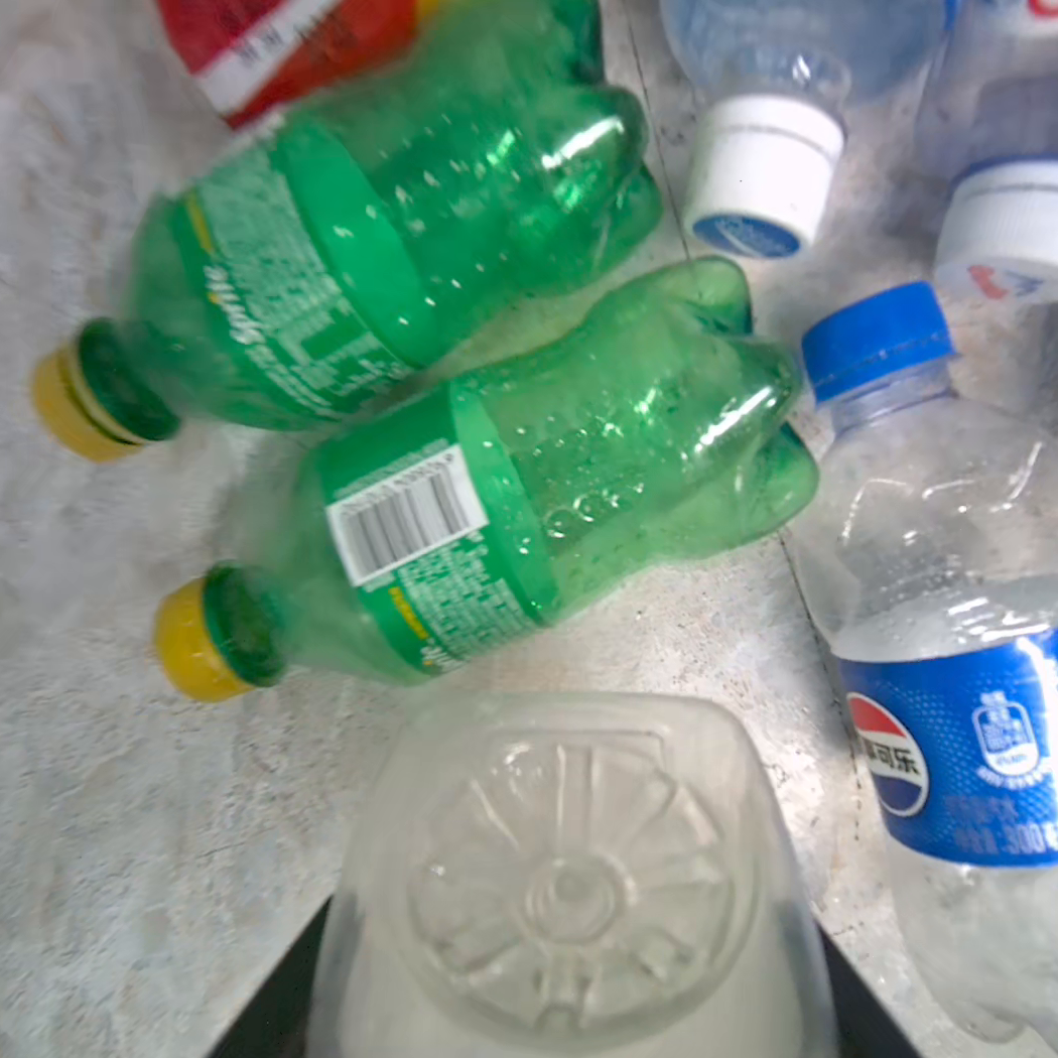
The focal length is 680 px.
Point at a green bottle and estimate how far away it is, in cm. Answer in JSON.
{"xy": [449, 187], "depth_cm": 13.7}
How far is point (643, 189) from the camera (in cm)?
15.0
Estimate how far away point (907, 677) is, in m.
0.140
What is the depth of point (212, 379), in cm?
15.7
